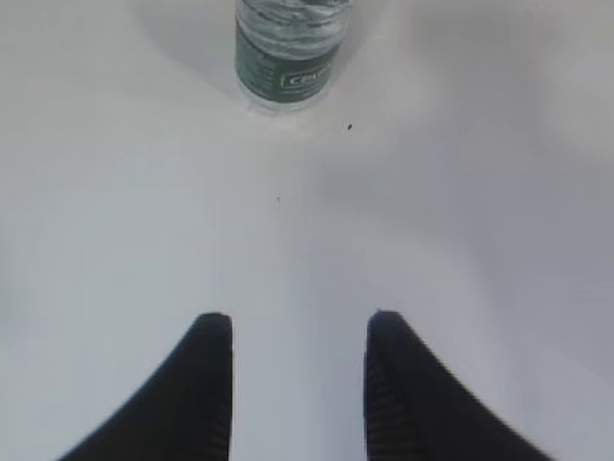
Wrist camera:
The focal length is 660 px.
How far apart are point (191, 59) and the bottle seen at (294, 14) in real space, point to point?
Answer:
distance from point (191, 59) to the bottle seen at (294, 14) is roughly 13.0 cm
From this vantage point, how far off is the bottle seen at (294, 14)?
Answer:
The z-distance from the camera to the bottle seen at (294, 14) is 30.6 cm.
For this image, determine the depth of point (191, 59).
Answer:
Along the camera's viewing axis, point (191, 59) is 41.6 cm out.
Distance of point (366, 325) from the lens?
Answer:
From where the picture was taken, point (366, 325) is about 38.8 cm away.
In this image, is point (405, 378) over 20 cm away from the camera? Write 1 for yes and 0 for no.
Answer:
0
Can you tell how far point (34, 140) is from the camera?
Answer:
Point (34, 140) lies at roughly 39.3 cm from the camera.
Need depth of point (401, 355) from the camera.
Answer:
Point (401, 355) sits 10.2 cm from the camera.
